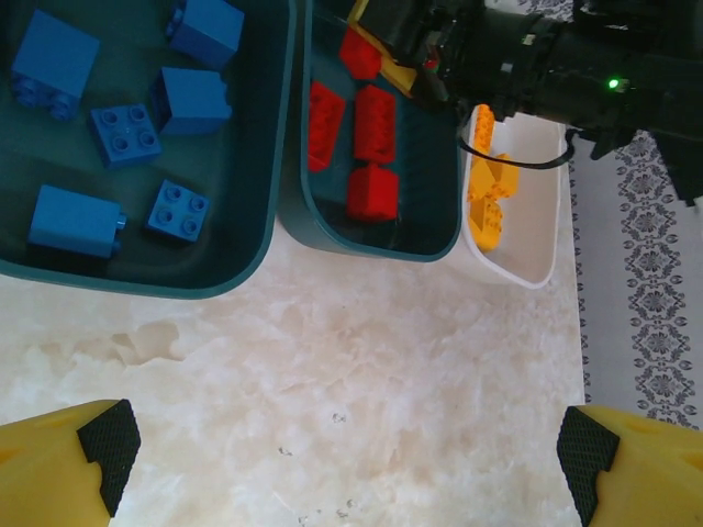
Prompt: As seen in the photo, which lies farther from the camera: the point at <515, 292> or the point at <193, 447>? Return JSON.
Response: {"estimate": "point at <515, 292>"}

Prompt: As seen in the photo, which lies farther from the camera: the point at <148, 76> or the white tub located at <527, 235>? Return JSON.
Response: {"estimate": "white tub located at <527, 235>"}

Prompt: As seen in the photo, which lies farther from the camera: the point at <491, 505> or the point at <503, 80>? Return JSON.
Response: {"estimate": "point at <491, 505>"}

Prompt: As seen in the photo, which lies farther from the camera: the point at <204, 430> or the point at <421, 200>? Return JSON.
Response: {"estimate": "point at <421, 200>"}

Prompt: Measure the point at <491, 505> to the point at <148, 76>, straight line. Use inches. Return JSON.
Response: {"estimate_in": 20.1}

Prompt: Work out how far the white tub located at <527, 235> is from the point at <503, 80>. Use inches. Return JSON.
Response: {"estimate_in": 10.4}

Prompt: Compute the norm of the vector from the point at <193, 447> to the point at <515, 292>. Use inches. Return JSON.
Response: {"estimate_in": 16.1}

